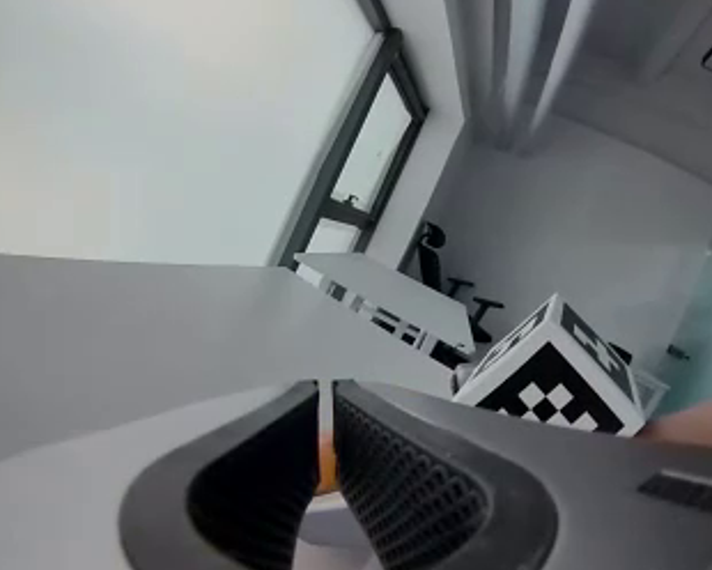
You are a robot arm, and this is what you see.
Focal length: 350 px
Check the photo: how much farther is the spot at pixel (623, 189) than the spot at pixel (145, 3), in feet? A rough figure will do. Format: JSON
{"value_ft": 7}
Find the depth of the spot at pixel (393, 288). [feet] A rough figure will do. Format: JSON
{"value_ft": 4}
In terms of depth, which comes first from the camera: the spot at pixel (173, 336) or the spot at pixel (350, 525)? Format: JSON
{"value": "spot at pixel (350, 525)"}
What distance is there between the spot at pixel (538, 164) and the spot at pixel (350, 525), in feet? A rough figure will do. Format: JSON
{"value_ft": 11}
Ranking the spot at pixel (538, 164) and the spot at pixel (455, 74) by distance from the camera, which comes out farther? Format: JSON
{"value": "spot at pixel (538, 164)"}
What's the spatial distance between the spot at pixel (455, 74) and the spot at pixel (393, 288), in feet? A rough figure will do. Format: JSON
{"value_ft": 4}
